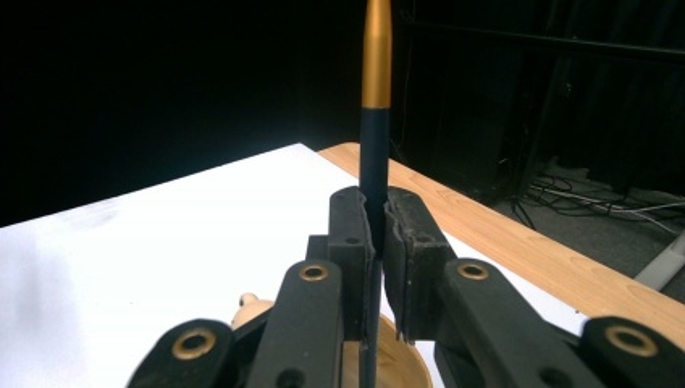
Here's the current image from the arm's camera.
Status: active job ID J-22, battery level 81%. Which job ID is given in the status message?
J-22
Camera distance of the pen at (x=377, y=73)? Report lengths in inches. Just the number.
3.6
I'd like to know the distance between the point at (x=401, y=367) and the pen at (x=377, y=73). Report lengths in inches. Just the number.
5.4
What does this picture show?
A black robotic gripper holds a slim black and gold object upright above a white-covered wooden table, with a dark background and cables on the floor.
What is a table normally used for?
Putting things on
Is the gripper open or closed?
Closed on an object
